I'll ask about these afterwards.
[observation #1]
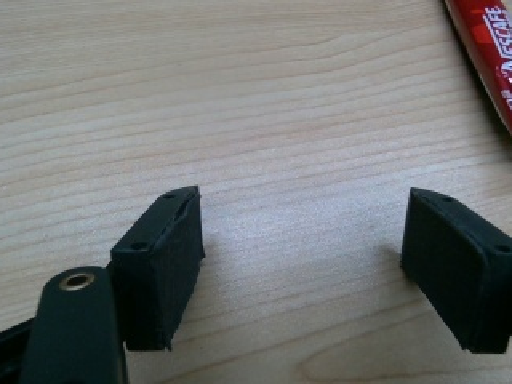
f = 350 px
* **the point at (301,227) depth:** 11.3 centimeters
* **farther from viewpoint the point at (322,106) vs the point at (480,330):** the point at (322,106)
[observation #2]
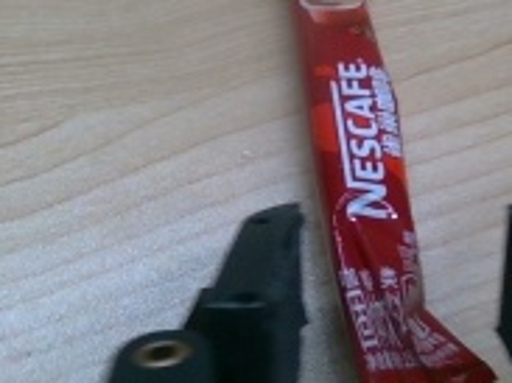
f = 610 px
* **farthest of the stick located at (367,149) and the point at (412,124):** the point at (412,124)
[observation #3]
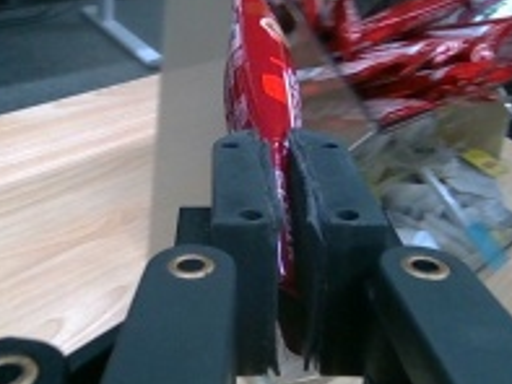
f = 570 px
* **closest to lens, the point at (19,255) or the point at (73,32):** the point at (19,255)
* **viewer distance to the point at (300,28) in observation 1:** 16.3 centimeters
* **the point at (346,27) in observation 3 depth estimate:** 23.1 centimeters
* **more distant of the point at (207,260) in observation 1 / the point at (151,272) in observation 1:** the point at (207,260) in observation 1
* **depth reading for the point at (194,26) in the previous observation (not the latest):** 16.0 centimeters
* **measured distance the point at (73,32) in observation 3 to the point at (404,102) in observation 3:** 196.6 centimeters
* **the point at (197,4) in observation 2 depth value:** 16.5 centimeters
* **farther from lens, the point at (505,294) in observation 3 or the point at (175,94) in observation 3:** the point at (505,294) in observation 3
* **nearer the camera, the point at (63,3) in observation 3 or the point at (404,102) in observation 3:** the point at (404,102) in observation 3
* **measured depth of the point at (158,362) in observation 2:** 6.8 centimeters
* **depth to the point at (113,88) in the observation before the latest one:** 14.9 centimeters
